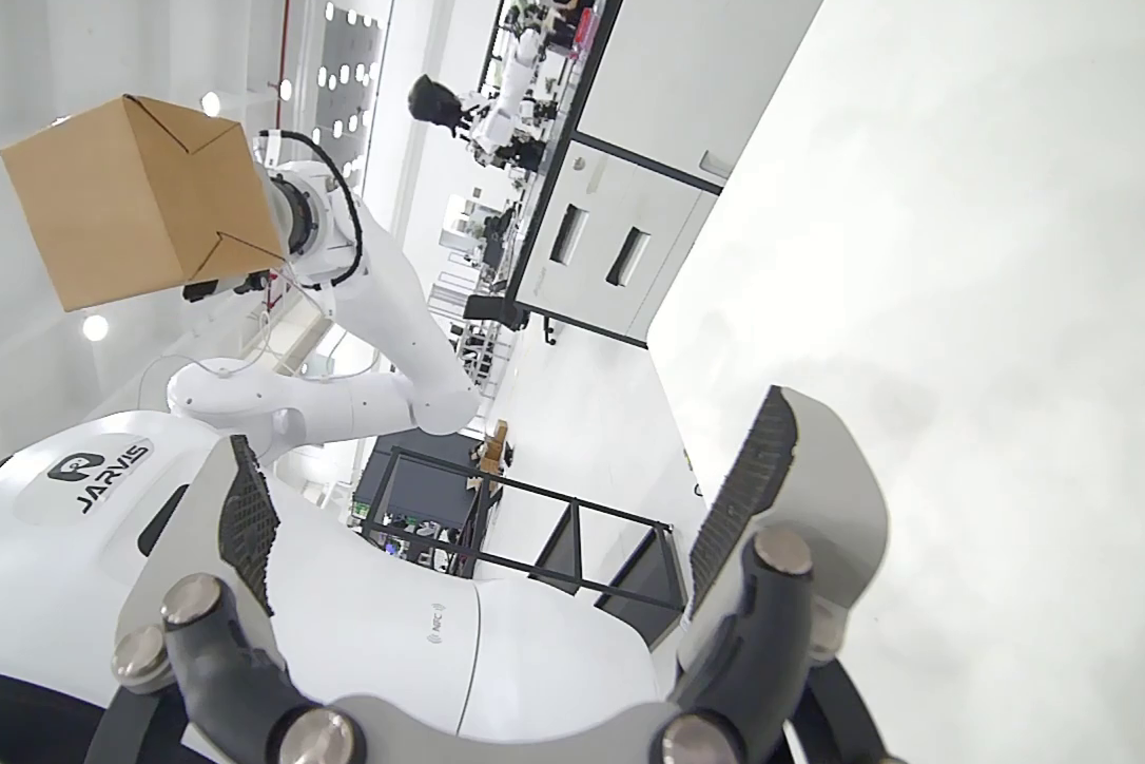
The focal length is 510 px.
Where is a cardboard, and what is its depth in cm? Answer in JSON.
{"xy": [139, 195], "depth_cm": 21.6}
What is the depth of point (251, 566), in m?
0.09
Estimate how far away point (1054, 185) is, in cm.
26.7
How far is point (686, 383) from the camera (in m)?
0.65
